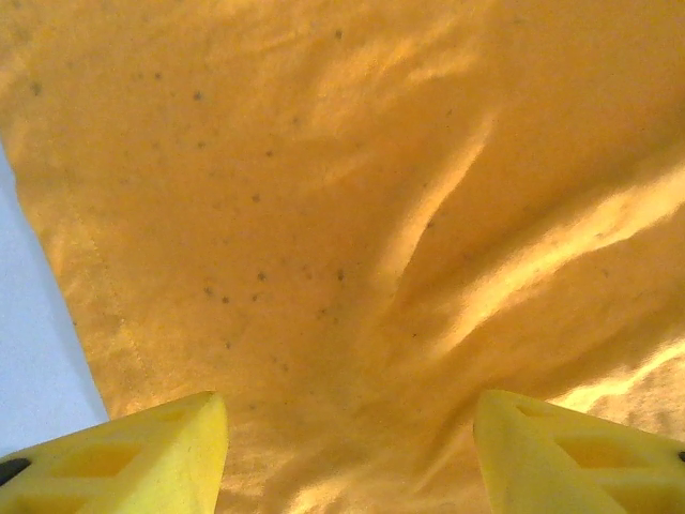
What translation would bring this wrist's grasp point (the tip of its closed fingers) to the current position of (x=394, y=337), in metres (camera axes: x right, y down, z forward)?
(0.017, -0.005, 0.063)

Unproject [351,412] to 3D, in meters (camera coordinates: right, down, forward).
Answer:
(0.003, 0.060, 0.161)

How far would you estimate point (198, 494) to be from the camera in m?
0.079

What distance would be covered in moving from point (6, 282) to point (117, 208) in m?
0.057

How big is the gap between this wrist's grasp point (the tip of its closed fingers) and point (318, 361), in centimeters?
6.7

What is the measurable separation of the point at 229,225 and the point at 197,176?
22 millimetres

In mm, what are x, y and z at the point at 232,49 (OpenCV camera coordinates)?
(-39, -74, 149)

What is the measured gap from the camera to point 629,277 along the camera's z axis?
14.5 cm

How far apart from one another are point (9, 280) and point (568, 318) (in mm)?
215

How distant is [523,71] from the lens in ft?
0.463

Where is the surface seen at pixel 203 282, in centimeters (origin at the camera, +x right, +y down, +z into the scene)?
(-5.3, 1.0, 16.0)

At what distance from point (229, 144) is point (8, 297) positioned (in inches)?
4.34

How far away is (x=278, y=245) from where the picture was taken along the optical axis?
0.156 metres

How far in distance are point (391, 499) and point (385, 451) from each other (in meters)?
0.021

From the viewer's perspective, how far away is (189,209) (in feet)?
0.515

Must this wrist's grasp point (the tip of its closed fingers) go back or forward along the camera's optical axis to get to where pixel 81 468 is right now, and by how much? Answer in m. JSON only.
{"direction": "back", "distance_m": 0.025}

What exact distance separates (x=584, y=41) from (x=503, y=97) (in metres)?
0.031

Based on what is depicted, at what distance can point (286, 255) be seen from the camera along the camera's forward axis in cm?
15.6

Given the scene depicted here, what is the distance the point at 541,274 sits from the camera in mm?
149

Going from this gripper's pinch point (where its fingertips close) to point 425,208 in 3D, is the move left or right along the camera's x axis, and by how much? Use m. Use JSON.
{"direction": "right", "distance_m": 0.028}

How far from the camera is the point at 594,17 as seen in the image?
0.137 meters

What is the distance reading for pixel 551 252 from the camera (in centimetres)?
14.7
